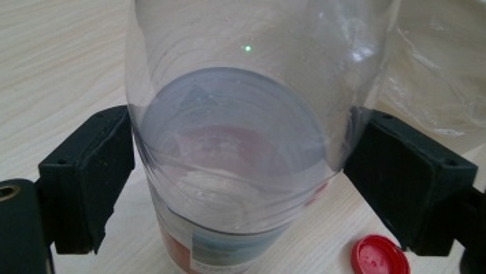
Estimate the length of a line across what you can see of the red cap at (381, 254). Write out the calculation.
Actual size ≈ 3.2 cm
Endpoints: (352, 254), (403, 254)
Size in pixels = 403 - 352 = 51 px
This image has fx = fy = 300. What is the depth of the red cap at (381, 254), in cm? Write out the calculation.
Depth = focal length × actual size / size in pixels = 300 × 3.2 / 51 = 18.8 cm
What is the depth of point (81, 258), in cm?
18.9
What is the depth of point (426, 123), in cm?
16.9
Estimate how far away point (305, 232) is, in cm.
20.6
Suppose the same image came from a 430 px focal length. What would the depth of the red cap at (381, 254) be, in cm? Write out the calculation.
Depth = focal length × actual size / size in pixels = 430 × 3.2 / 51 = 27.0 cm
